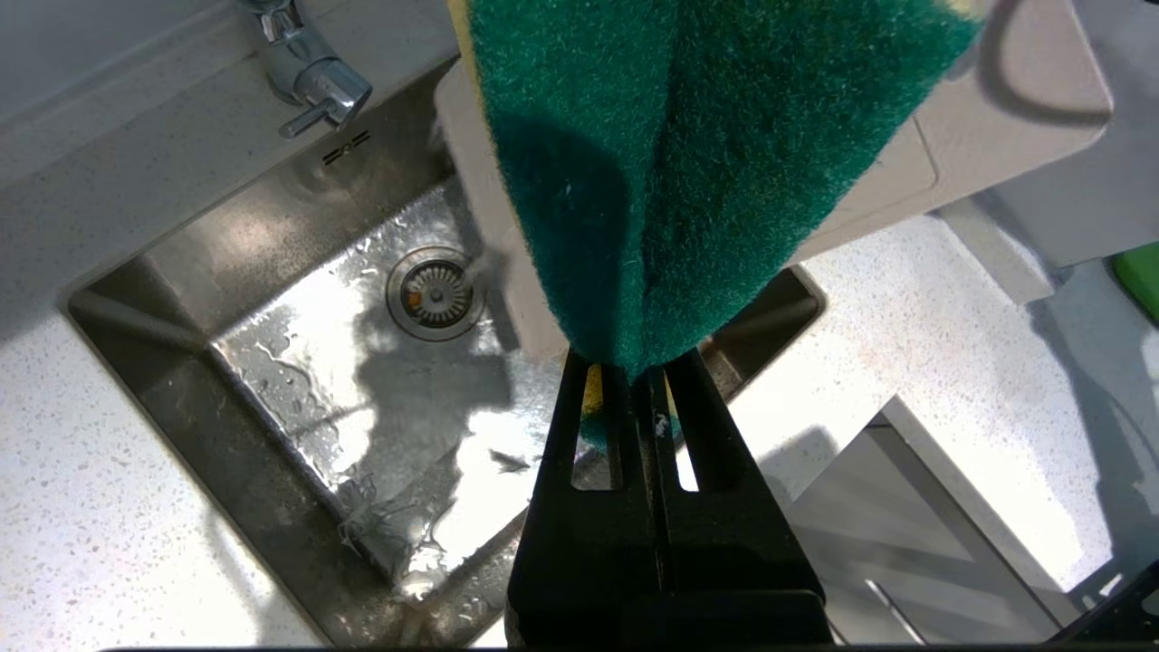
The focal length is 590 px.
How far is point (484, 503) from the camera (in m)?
0.683
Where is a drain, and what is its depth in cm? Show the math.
Position in the image: (433, 294)
Endpoints: (412, 251), (449, 339)
Size in the image = sqrt((449 - 412)**2 + (339 - 251)**2) = 95 px
Actual size ~ 12.0 cm
Distance from the camera = focal length * actual size / size in the image = 590 * 12.0 / 95 = 74.5 cm
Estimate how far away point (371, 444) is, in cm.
67.7
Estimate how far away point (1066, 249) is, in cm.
53.1
